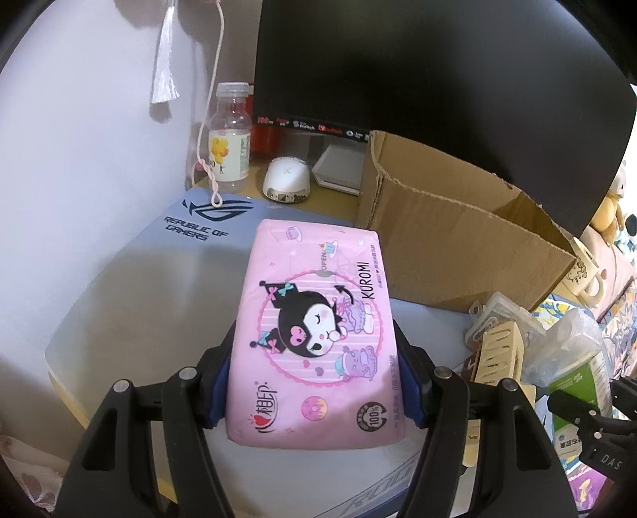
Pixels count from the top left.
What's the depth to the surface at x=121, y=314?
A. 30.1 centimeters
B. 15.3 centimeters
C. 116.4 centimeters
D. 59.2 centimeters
B

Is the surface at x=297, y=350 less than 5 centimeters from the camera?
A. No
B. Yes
A

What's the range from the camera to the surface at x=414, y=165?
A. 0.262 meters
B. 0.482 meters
A

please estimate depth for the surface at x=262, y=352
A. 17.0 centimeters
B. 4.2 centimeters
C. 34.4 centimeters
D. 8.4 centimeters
D

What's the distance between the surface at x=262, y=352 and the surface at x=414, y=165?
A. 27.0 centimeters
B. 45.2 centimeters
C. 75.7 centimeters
A

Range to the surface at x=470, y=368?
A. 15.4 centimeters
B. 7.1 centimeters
A

